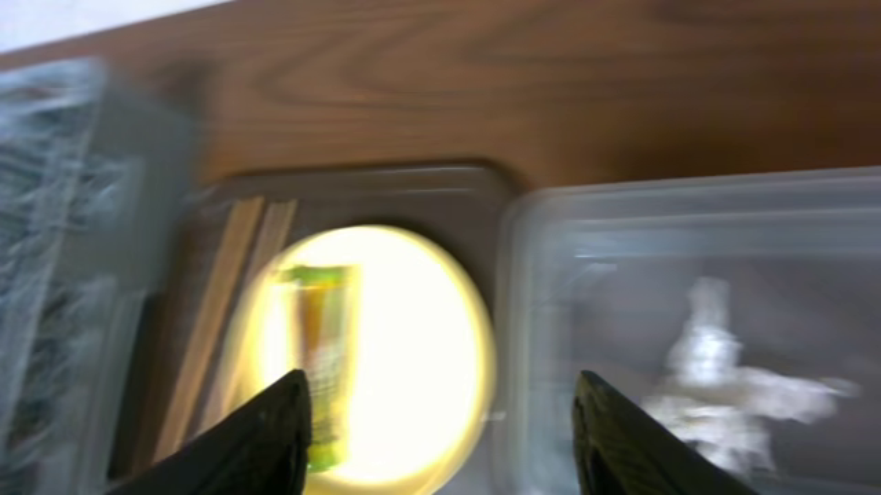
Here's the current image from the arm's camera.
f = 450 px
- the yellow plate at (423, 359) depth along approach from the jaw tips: 17 centimeters.
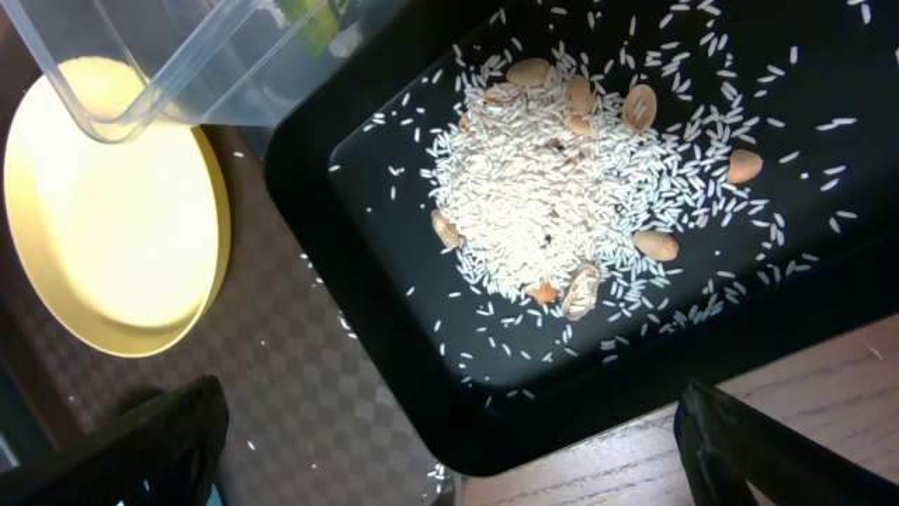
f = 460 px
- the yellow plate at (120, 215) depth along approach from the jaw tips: 21 centimeters.
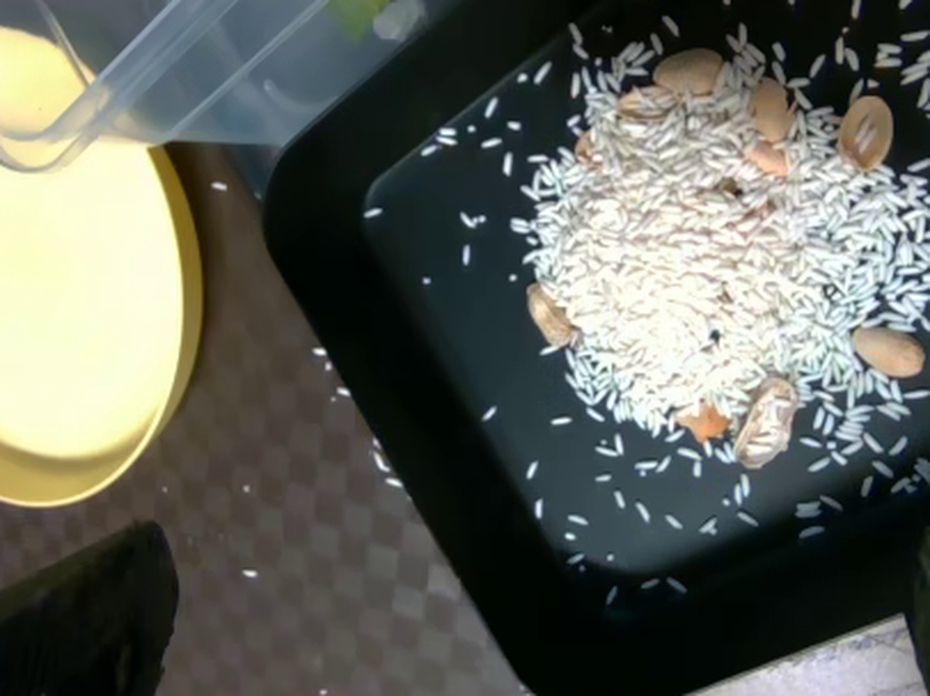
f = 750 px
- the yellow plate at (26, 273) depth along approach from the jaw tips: 21 centimeters.
